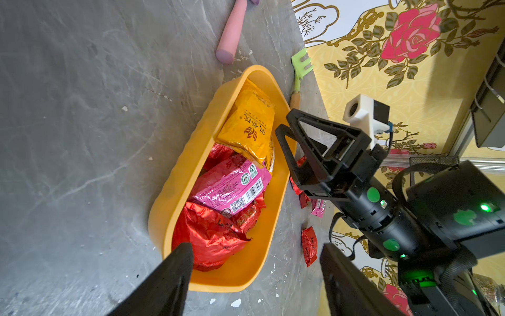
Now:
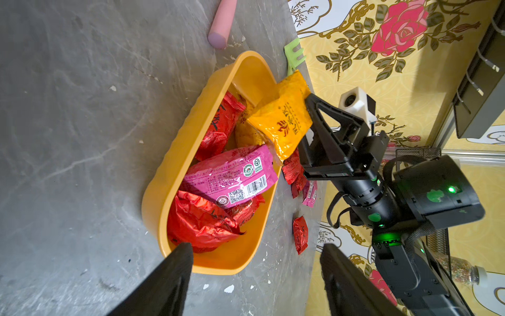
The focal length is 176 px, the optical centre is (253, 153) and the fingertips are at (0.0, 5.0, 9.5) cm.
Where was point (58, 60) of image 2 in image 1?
[74, 86]
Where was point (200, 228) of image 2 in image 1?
[209, 237]
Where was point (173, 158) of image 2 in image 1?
[181, 172]
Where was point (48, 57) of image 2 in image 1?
[65, 83]
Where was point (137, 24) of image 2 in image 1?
[148, 46]
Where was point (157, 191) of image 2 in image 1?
[163, 205]
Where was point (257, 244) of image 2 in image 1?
[265, 256]
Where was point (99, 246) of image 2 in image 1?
[109, 262]
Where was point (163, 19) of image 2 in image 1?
[173, 39]
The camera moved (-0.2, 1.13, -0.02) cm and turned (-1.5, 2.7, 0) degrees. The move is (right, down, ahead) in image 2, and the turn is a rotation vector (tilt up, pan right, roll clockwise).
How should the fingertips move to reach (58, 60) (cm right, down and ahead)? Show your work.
In image 1: (74, 86)
Lens distortion: small, but non-square pixels can throw off triangulation
Estimated depth ≈ 13.2 cm
Right of the camera ≈ -14.7 cm
Down from the camera ≈ -6.5 cm
From the fingertips = (right, down, depth) − fingertips = (-14.7, -6.5, 13.2) − (0.0, 5.0, 9.5) = (-14.7, -11.5, 3.7) cm
Would closing now pinch that exact spot? no
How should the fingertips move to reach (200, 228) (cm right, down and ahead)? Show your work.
In image 1: (209, 237)
Lens distortion: small
Corrected for the turn = (209, 237) rotated by (1.5, -2.7, 0) degrees = (201, 232)
Parallax in y = 232 − 228 = 4 px, too small to triangulate
Estimated depth ≈ 16.8 cm
Right of the camera ≈ -5.1 cm
Down from the camera ≈ 6.7 cm
From the fingertips = (right, down, depth) − fingertips = (-5.1, 6.7, 16.8) − (0.0, 5.0, 9.5) = (-5.1, 1.7, 7.3) cm
Would closing now pinch that exact spot? no
